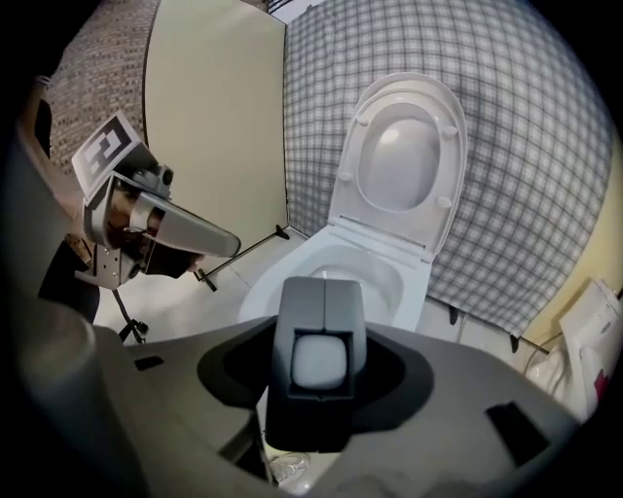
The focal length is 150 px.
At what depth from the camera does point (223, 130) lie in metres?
0.61

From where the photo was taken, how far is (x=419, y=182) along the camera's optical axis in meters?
0.36

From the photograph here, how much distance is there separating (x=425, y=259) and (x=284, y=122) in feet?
3.90

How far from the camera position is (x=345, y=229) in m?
0.48

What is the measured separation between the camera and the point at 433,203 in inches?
12.27

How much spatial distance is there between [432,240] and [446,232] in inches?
1.72

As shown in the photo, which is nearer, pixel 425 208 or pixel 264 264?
pixel 425 208

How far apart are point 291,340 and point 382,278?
0.41 m

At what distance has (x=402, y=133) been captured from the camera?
1.095ft

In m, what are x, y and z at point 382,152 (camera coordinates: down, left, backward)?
(-0.297, -0.218, -0.391)

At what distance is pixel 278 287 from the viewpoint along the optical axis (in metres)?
0.31

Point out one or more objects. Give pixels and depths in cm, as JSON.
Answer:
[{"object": "bowl", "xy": [335, 265], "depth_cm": 49.1}]

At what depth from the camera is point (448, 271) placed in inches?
22.37

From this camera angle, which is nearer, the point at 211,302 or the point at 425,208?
the point at 425,208

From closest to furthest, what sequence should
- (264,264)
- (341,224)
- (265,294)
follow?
(265,294), (341,224), (264,264)

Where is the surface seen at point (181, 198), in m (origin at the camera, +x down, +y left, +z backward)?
(-0.247, 0.681, -0.592)

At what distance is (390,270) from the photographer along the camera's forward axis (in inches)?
14.74

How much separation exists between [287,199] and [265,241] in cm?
39.8
